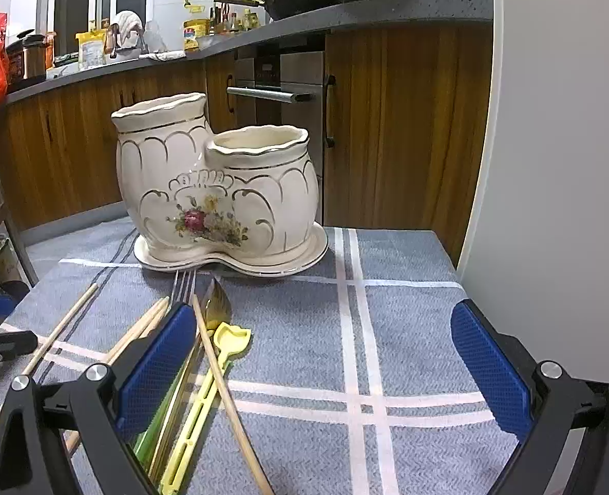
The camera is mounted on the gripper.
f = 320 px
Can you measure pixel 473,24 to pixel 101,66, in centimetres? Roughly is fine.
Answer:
~150 centimetres
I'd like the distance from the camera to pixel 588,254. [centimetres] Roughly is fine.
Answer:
~17 centimetres
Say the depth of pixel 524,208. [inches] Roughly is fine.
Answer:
~9 inches
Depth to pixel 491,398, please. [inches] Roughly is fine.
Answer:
~3 inches
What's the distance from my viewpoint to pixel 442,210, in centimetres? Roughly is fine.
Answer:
~44 centimetres
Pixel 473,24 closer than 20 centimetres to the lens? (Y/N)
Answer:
N
